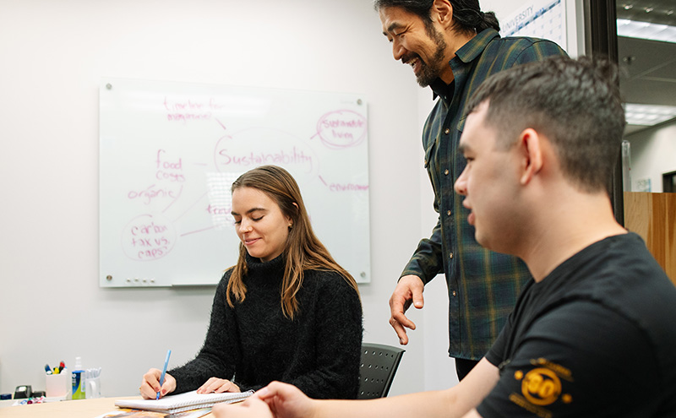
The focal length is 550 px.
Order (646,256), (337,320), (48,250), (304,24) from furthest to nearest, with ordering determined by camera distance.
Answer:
1. (304,24)
2. (48,250)
3. (337,320)
4. (646,256)

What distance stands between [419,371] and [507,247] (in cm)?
278

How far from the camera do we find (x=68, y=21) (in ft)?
9.49

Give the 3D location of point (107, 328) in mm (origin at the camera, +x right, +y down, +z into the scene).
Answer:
(-1169, 605, 2807)

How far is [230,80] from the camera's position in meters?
3.12

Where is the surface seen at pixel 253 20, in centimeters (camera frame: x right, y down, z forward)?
(-49, -109, 319)

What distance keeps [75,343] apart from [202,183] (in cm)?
102

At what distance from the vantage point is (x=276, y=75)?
320 cm

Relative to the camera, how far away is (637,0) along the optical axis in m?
2.42

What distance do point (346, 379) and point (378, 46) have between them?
7.89 ft

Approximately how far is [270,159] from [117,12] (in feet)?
3.70

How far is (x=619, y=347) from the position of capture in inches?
20.7

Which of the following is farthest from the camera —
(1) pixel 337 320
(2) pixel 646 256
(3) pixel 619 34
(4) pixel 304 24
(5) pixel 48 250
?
(4) pixel 304 24

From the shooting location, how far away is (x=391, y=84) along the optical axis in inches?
135

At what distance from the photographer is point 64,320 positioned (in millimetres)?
2756

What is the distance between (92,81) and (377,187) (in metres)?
1.68

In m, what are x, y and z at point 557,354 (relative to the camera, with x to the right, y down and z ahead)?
(0.22, 0.14, 0.55)

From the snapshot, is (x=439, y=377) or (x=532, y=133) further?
(x=439, y=377)

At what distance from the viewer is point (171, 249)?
2908 mm

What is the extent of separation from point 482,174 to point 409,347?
2.78 metres

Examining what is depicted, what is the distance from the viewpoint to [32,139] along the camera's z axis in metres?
2.80

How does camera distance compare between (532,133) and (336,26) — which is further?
(336,26)

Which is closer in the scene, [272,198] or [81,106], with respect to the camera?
[272,198]
